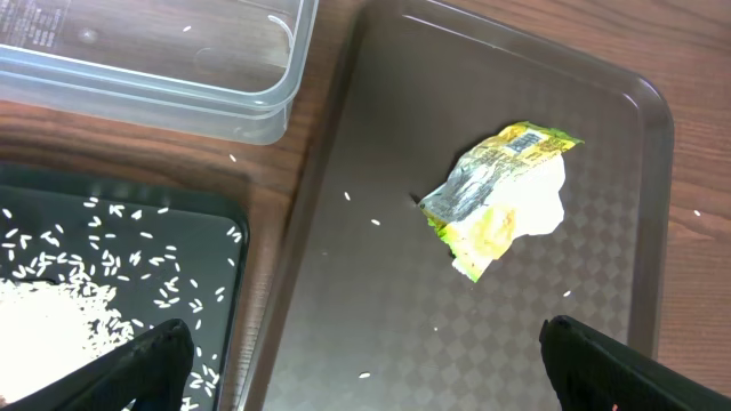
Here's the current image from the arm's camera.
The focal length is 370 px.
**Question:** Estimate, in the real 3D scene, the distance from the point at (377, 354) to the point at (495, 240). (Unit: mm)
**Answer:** 116

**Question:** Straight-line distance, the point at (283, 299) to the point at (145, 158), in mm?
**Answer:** 140

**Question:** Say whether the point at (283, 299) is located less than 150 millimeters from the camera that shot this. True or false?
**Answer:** False.

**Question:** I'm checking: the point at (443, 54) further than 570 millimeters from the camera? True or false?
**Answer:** False.

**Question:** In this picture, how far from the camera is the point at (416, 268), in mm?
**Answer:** 279

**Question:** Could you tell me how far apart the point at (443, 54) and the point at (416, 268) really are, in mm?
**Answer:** 181

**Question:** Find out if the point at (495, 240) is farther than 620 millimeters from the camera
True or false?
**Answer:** False.

